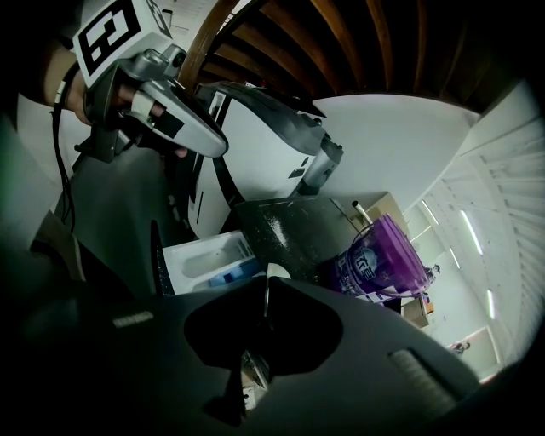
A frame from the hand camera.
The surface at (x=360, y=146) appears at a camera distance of 1.10 meters.
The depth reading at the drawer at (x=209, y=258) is 0.24 meters.
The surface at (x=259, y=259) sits 0.20 meters from the camera.
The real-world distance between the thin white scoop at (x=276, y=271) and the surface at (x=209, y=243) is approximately 0.16 meters.
